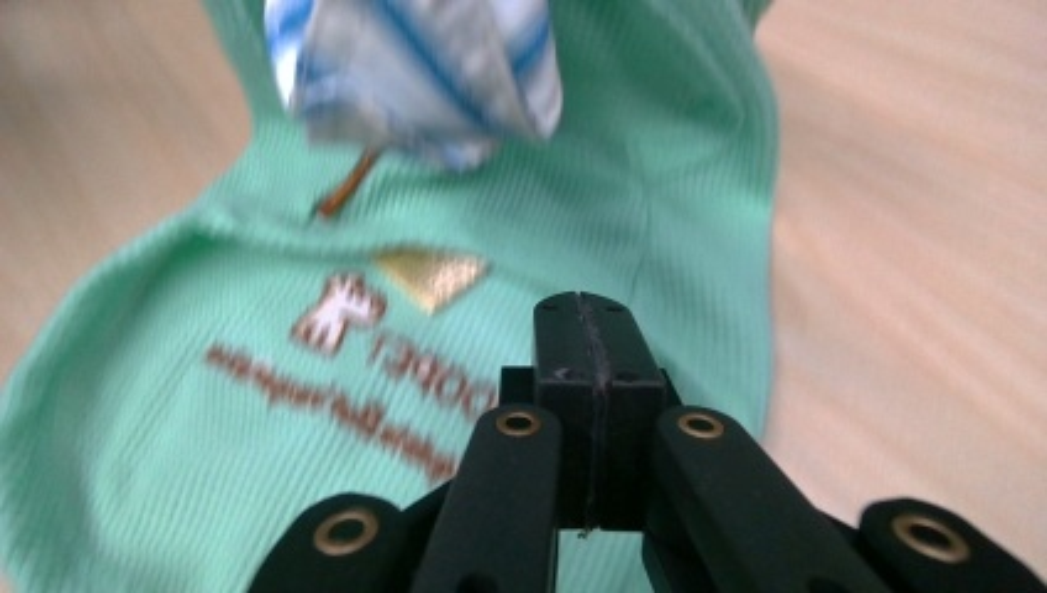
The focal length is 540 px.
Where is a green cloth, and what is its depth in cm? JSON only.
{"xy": [186, 426], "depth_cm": 13.7}
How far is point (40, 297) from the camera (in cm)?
16.0
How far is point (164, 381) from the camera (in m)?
0.143
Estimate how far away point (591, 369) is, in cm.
7.5
